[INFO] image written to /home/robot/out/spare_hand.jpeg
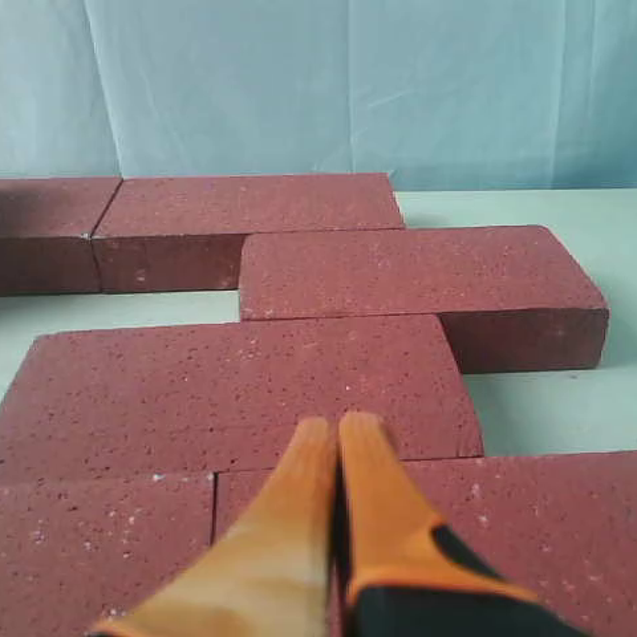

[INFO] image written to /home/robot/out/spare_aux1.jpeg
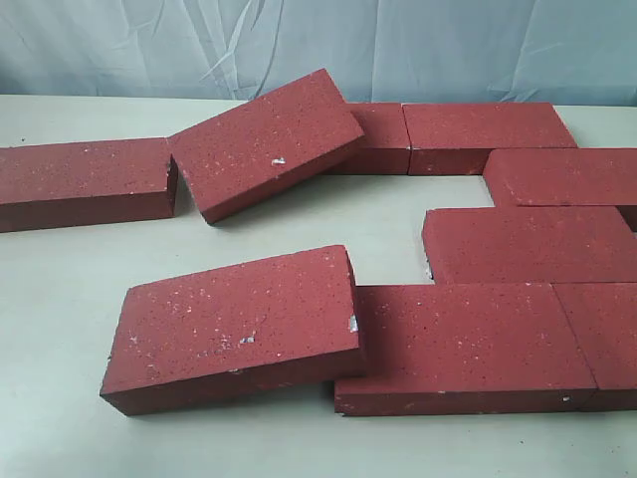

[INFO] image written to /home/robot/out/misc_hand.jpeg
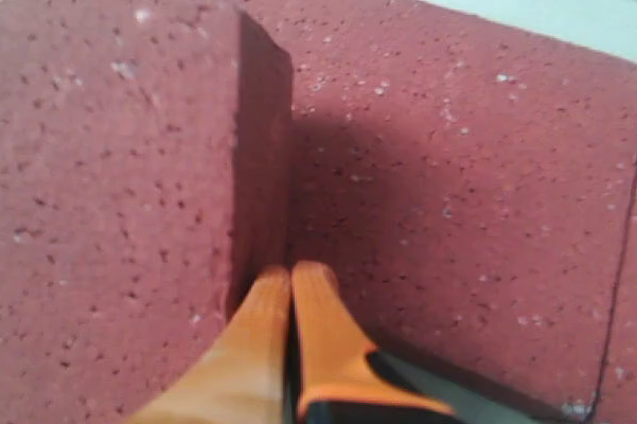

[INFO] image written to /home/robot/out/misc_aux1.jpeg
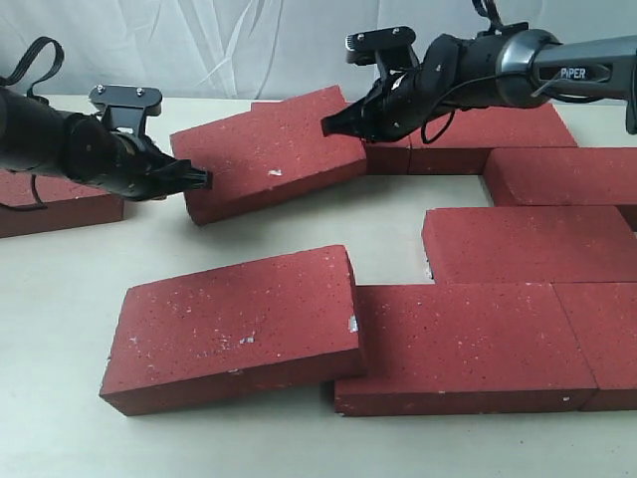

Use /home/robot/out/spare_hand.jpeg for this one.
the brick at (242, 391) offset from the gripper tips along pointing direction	0.198 meters
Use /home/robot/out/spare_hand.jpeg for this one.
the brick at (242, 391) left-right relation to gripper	left
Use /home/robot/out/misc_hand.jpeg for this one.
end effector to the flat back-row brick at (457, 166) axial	0.054 meters
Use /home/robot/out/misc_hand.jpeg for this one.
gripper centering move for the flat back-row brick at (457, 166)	right: 0.052 meters and up: 0.013 meters
